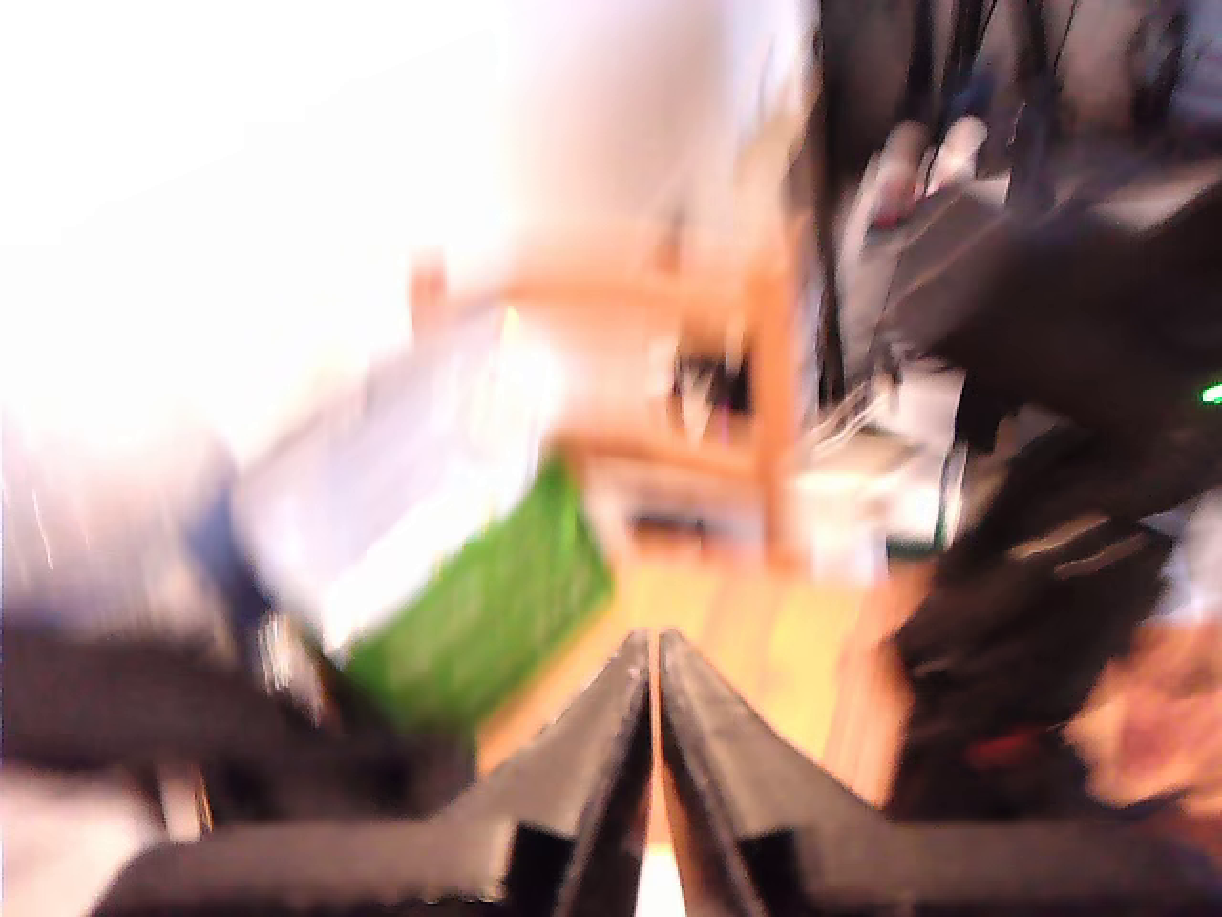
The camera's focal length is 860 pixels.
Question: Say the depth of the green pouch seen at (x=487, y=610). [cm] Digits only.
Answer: 49

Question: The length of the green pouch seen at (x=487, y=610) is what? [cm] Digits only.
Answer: 17

